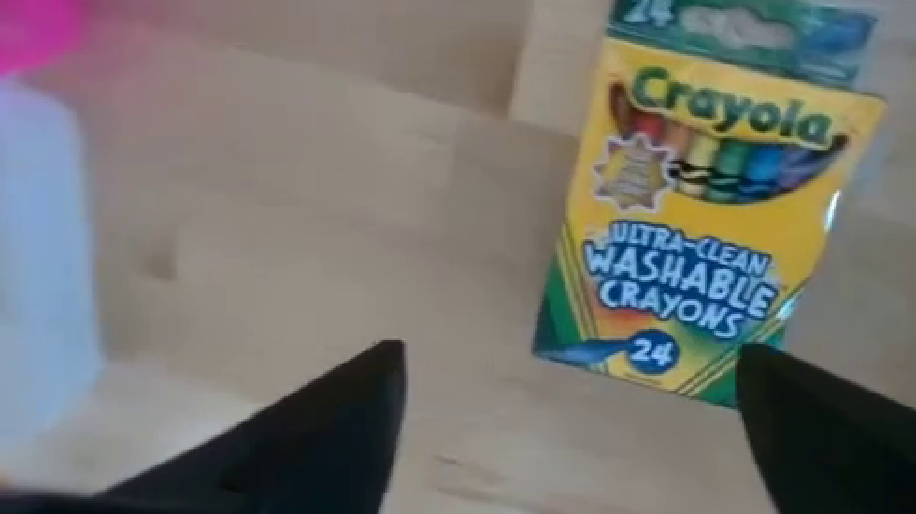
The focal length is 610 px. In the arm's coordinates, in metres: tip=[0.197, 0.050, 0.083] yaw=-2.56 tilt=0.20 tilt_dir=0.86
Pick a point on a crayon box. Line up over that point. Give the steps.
Crayon box: pixel (713, 206)
Spot straight below the gripper: (609, 234)
Offset right in the picture ≈ 0.027 m
Offset up in the picture ≈ 0.010 m
Picture right, in the arm's axes = (cos(yaw), sin(yaw)) = (cos(-2.56), sin(-2.56)) = (-0.836, -0.549)
Picture up, in the arm's axes = (-sin(yaw), cos(yaw)) = (0.549, -0.836)
Move = offset right × picture right + offset up × picture up = 0.027 × (-0.836, -0.549) + 0.010 × (0.549, -0.836) = (-0.017, -0.023) m
Target = tip + move = (0.197, 0.050) + (-0.017, -0.023) = (0.180, 0.027) m
Length of the move = √((-0.017)² + (-0.023)²) = 0.029 m
Lined up before the move (within 0.02 m)? 0.029 ≥ 0.02, so no
